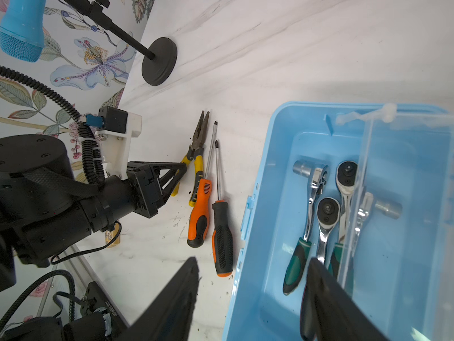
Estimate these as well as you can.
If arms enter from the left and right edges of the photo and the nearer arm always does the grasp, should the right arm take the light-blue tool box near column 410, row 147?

yes

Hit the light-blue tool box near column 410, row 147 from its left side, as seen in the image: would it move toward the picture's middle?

no

